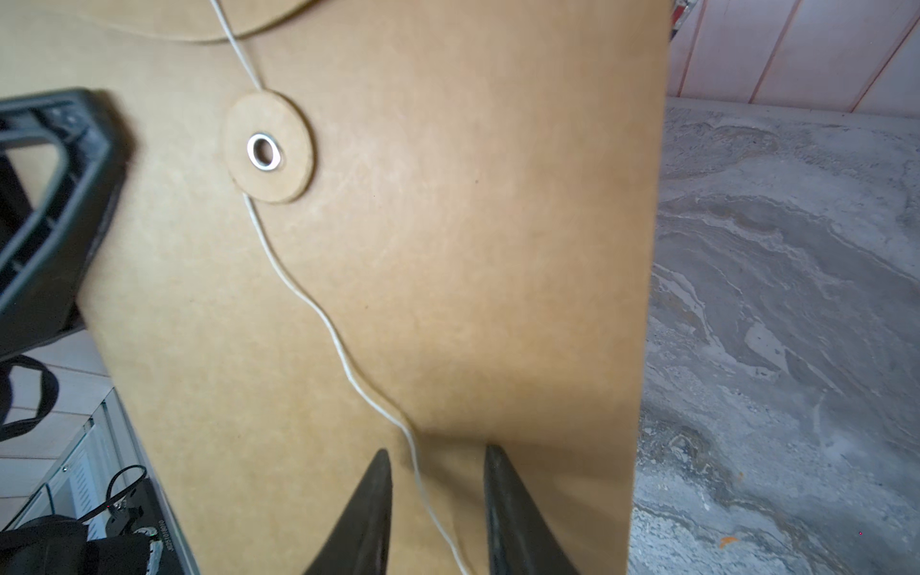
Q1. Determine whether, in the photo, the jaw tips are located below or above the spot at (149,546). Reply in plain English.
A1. In the photo, the jaw tips are above the spot at (149,546).

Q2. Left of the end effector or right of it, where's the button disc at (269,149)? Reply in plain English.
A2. The button disc at (269,149) lies to the gripper's left.

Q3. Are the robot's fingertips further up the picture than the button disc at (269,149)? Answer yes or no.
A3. No.

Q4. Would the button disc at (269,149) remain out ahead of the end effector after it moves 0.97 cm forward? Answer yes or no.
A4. Yes.

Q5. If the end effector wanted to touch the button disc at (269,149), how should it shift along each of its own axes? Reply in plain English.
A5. Measured from the fingertips in the gripper frame, the button disc at (269,149) lies 4.3 cm to the left, 8.0 cm up and 2.2 cm forward.

